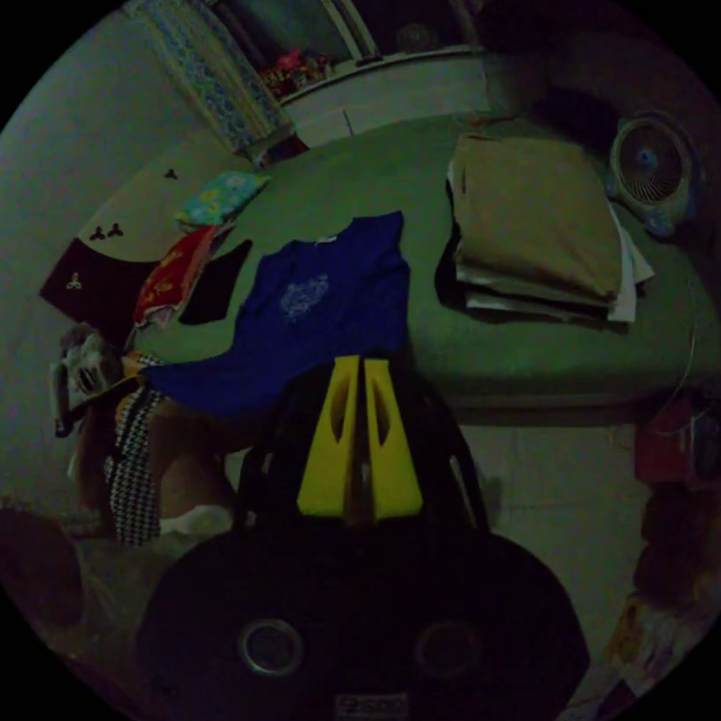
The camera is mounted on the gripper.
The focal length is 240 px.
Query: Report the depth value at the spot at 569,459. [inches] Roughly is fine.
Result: 26 inches
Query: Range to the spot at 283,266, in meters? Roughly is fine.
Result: 0.68 meters
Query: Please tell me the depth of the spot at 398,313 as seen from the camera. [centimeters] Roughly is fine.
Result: 46 centimeters
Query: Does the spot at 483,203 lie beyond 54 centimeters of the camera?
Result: no
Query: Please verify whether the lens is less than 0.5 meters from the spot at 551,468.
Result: no
